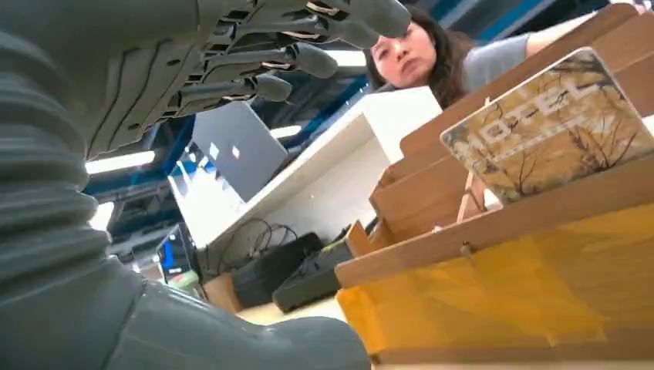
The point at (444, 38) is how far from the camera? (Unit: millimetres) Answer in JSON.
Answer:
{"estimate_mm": 743}
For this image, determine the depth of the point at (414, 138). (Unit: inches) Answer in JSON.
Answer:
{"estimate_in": 11.4}
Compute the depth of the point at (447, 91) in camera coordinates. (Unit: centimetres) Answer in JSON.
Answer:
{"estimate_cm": 69.9}
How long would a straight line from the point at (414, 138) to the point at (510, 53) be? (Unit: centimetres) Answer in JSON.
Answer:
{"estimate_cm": 43.1}
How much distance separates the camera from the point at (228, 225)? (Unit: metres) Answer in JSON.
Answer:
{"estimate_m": 0.978}
